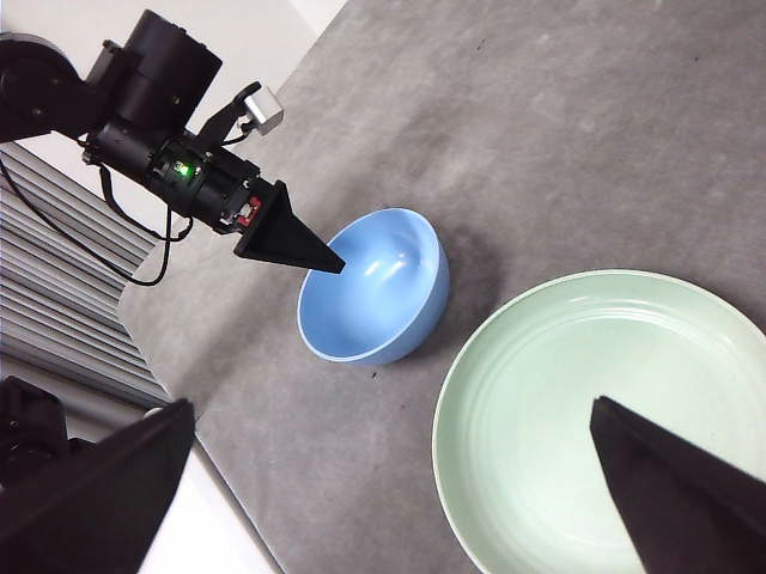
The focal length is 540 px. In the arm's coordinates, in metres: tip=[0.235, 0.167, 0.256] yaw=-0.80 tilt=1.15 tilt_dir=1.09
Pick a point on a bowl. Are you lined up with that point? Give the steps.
Bowl: pixel (372, 288)
Going straight down, the gripper lands: below the picture
Error right in the picture ≈ -0.159 m
Error up in the picture ≈ 0.241 m
Picture right, in the arm's axes = (cos(yaw), sin(yaw)) = (cos(-0.80), sin(-0.80)) = (0.697, -0.717)
Picture up, in the arm's axes = (-sin(yaw), cos(yaw)) = (0.717, 0.697)
Move = error right * picture right + error up * picture up = -0.159 * (0.697, -0.717) + 0.241 * (0.717, 0.697) = (0.062, 0.282) m
Target = tip + move = (0.235, 0.167) + (0.062, 0.282) = (0.297, 0.449) m
Distance to move = sqrt(0.062^2 + 0.282^2) = 0.289 m
Lined up (within 0.02 m)? 0.289 >= 0.02, so no
